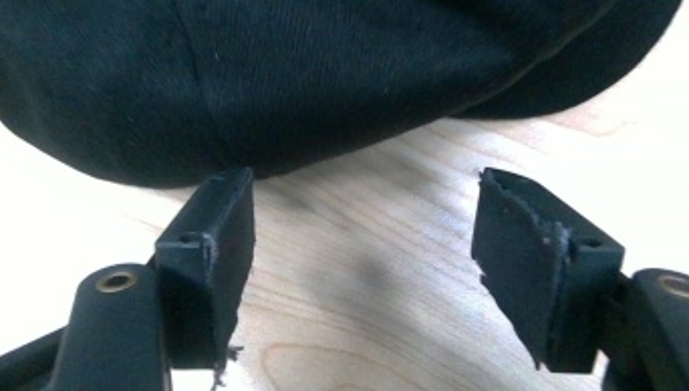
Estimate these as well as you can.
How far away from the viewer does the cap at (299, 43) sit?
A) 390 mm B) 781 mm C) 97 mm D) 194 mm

C

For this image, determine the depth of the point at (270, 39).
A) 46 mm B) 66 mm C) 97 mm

C

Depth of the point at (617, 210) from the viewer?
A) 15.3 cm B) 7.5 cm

A

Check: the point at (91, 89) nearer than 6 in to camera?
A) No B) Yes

B

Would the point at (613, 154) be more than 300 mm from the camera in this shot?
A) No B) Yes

A

